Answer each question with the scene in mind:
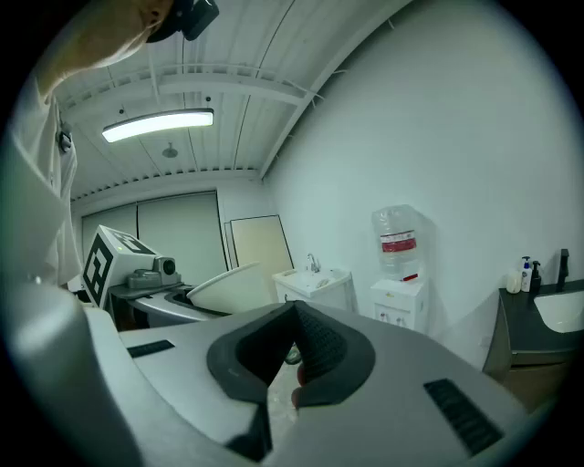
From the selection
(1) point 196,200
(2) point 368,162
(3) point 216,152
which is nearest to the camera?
(2) point 368,162

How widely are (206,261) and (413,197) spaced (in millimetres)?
2947

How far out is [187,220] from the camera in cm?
228.1

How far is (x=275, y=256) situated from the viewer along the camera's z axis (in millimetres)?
2259

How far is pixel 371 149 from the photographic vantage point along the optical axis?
0.873 m

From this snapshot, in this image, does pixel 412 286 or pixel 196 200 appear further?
pixel 196 200

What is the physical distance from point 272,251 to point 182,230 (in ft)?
5.852

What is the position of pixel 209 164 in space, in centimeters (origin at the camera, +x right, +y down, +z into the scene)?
(-156.6, -127.9, 217.4)

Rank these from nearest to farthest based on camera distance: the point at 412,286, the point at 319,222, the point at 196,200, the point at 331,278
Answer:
the point at 412,286, the point at 331,278, the point at 319,222, the point at 196,200

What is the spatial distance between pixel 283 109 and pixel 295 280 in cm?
214.2

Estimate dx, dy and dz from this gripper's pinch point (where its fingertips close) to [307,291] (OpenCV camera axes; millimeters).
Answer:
(121, 448, 1028)

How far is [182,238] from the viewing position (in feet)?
7.153

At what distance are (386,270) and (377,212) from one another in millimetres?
341

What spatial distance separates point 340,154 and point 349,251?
912 millimetres

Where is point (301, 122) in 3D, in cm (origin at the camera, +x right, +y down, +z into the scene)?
(10.1, -144.7, 151.6)

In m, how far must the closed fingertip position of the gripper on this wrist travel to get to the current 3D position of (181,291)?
0.123

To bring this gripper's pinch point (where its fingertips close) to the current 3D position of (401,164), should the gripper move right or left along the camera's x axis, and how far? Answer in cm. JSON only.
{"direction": "right", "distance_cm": 71.5}

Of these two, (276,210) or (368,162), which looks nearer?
(368,162)

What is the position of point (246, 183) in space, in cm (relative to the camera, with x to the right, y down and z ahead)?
(-97.9, -103.6, 270.2)

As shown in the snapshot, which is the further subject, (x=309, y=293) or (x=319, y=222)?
(x=319, y=222)

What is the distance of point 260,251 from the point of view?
2.194 metres

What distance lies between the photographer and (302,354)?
0.085 meters

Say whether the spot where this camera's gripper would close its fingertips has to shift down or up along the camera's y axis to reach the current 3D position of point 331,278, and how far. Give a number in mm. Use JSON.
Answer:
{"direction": "down", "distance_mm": 401}

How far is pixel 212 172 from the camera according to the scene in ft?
7.798

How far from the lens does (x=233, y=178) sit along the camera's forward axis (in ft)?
8.568

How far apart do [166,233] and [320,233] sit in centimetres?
275.7

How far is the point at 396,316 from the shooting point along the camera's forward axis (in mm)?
611
